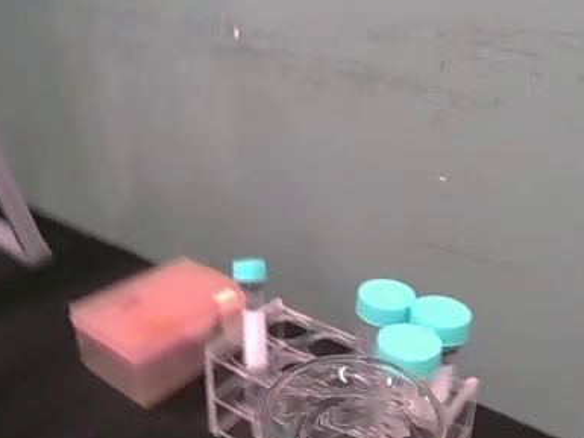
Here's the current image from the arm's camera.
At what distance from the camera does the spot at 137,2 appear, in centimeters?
93.8 cm
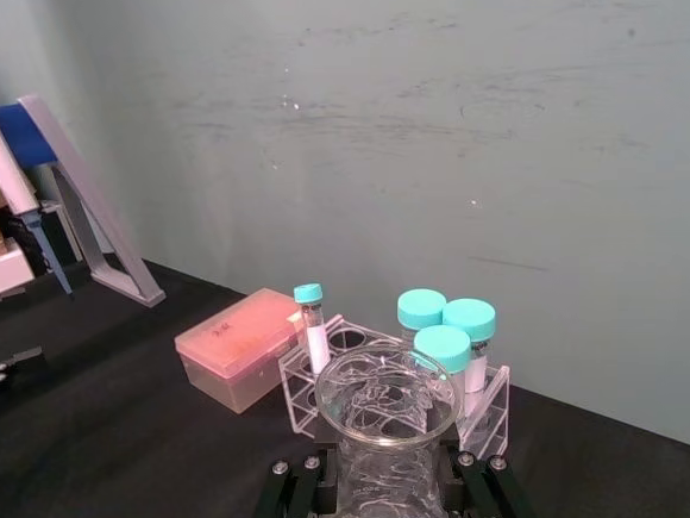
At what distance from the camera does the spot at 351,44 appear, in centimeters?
69.5 cm
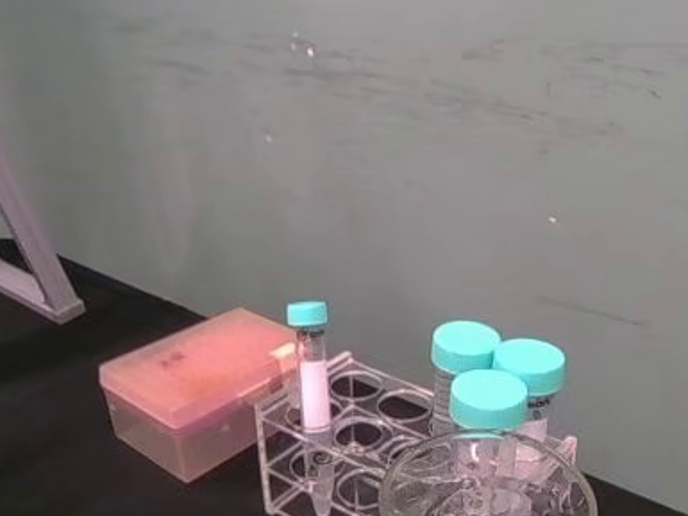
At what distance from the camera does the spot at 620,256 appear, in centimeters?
66.1 cm
